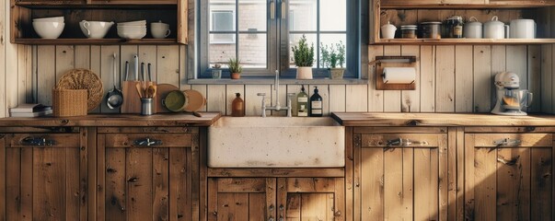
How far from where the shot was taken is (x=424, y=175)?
2.93 meters

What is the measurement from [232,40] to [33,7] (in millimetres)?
1353

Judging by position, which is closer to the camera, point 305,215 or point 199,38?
point 305,215

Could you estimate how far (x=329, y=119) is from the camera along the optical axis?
3.42 metres

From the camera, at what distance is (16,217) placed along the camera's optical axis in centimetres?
293

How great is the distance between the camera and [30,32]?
11.4ft

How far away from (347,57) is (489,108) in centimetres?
104

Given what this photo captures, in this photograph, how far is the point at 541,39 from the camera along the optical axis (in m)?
3.20

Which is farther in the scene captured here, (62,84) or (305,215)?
(62,84)

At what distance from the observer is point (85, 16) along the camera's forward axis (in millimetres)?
3480

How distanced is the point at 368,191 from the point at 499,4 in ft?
4.83

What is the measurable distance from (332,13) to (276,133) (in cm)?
122

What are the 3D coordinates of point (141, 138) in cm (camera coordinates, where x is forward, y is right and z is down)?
(288, -77, 16)

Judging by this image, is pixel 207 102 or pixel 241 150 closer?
pixel 241 150

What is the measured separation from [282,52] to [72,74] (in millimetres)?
1437

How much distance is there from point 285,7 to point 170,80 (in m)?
0.95

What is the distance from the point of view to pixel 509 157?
115 inches

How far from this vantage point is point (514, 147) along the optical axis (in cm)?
291

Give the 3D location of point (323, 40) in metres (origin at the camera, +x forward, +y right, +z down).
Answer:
(3.66, 0.33, -0.50)

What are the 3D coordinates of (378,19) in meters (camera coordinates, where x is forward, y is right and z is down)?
(3.27, 0.65, -0.58)

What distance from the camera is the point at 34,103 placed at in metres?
3.44
